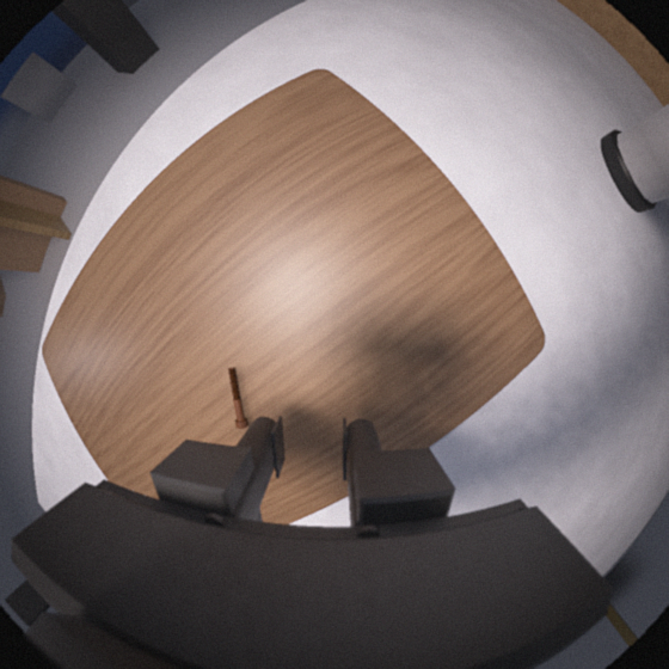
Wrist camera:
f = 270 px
the surface at (234, 191) further than 200 mm from cam
no
Please tell me the depth of the bolt at (237, 399) as seen from the camera. Use mm.
140 mm
Checking: how far is the bolt at (237, 399) from the surface at (447, 397) in mm?
120 mm
What's the as-the-crow-flies distance from the surface at (305, 74) to the surface at (593, 189) in mm?
250 mm
depth of the surface at (305, 74)
Use mm.
127 mm
Tell me how far into the scene the surface at (338, 263) sits, measured from the camera. Use mm.
138 mm
Please tell me the depth of the surface at (565, 427) as seen from the camera. Use mm.
143 mm
Distance of the surface at (565, 427) relative to the surface at (385, 292) in mm?
178 mm
